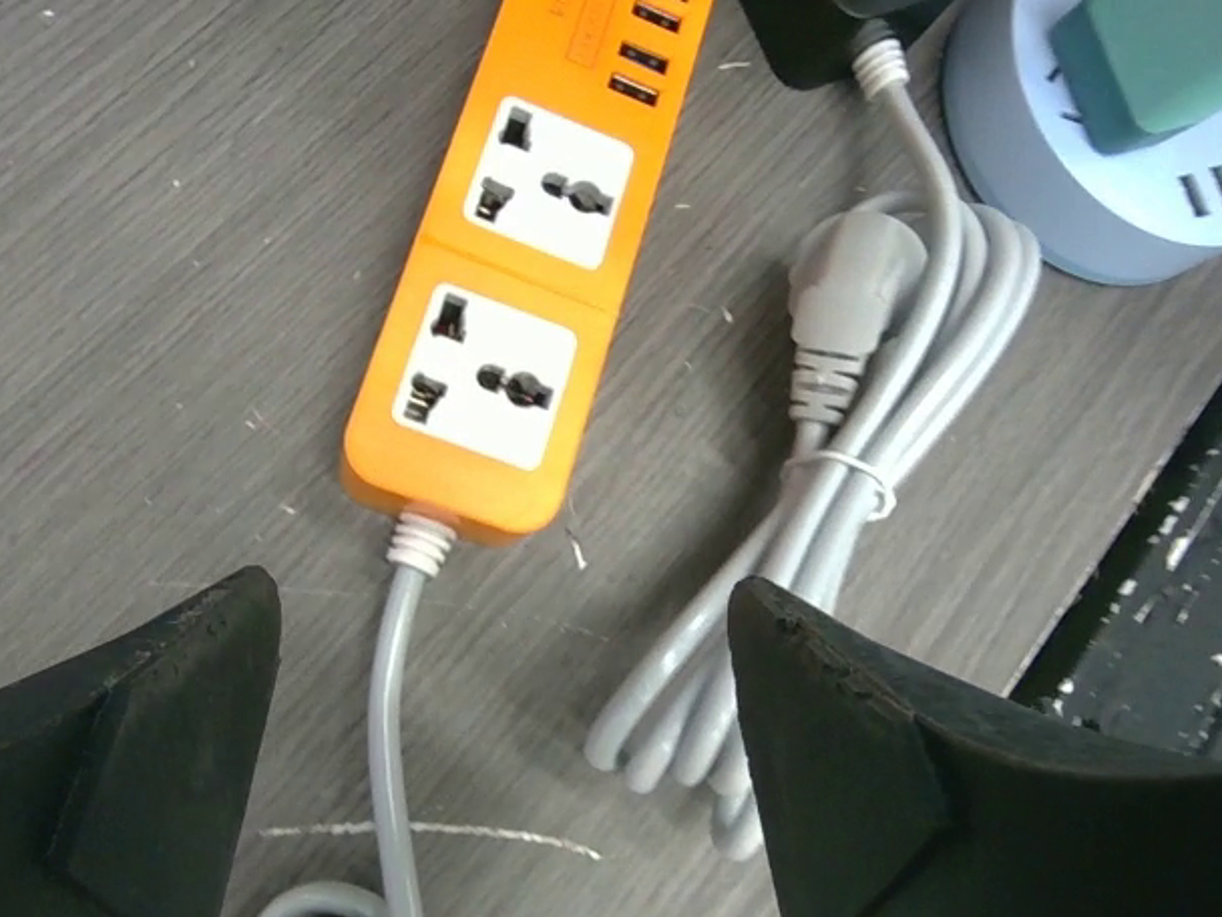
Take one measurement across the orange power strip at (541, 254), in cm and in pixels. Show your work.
True size ≈ 4.8 cm
Opposite edges: (422, 219), (628, 281)
Size in the image = √((628 - 422)² + (281 - 219)²) = 215 px
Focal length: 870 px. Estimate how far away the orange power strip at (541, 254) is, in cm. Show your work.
Depth = focal length · true size / size in the image = 870 · 4.8 / 215 = 19.4 cm
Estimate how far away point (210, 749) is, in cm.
11.5
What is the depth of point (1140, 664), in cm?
24.7
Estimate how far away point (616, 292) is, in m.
0.20
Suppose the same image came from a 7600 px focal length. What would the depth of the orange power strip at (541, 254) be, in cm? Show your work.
Depth = focal length · true size / size in the image = 7600 · 4.8 / 215 = 169.7 cm
